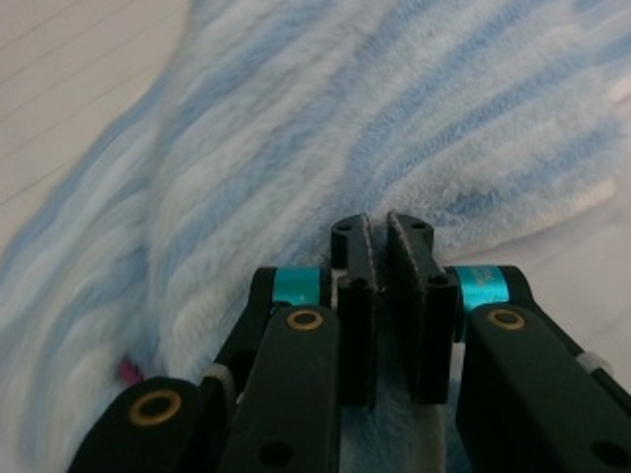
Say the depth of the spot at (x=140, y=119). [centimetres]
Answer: The spot at (x=140, y=119) sits about 15.2 cm away.
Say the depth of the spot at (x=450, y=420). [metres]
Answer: Somewhere near 0.080 m.
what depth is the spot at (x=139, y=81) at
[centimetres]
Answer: It's about 15.9 cm away.
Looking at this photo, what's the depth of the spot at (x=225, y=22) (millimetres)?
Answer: 149 mm from the camera.
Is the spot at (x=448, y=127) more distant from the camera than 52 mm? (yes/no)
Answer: Yes
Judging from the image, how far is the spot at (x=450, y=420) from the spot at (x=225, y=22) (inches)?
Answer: It comes to 5.6 in.
